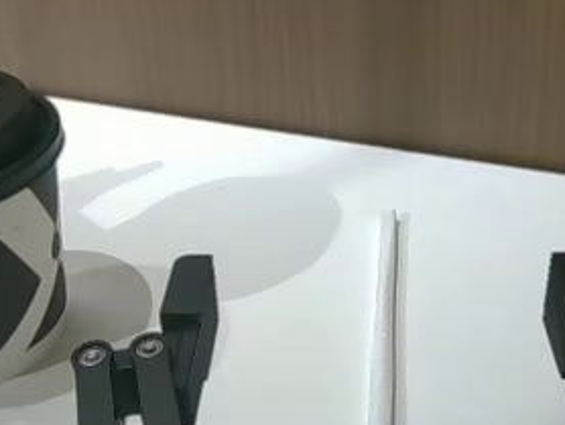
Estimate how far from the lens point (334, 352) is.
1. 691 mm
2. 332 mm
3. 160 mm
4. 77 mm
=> 2
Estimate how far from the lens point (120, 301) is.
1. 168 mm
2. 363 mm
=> 2
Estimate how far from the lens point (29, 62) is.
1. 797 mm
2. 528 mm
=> 2
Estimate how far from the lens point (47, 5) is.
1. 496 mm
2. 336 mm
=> 1
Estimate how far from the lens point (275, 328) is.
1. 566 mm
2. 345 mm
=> 2
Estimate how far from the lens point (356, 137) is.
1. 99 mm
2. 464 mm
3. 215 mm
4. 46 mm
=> 2
